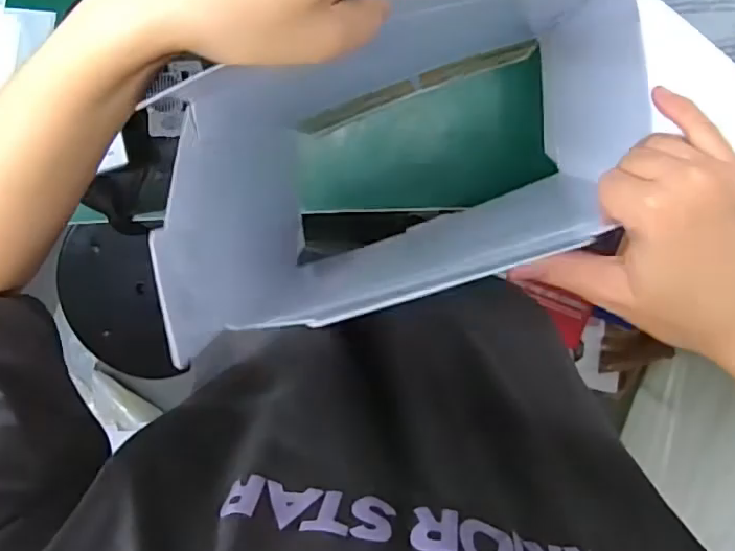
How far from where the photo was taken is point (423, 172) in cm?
64.8

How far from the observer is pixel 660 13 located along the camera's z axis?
28.6 centimetres

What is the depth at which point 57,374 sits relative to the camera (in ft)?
1.017

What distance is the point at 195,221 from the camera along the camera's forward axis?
31.7 centimetres

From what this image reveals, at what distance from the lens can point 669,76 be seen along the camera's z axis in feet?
0.946

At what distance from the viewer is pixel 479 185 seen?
613 mm

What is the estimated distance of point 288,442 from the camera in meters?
0.287

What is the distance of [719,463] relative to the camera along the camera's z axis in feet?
3.977

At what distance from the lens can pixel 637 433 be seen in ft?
5.055
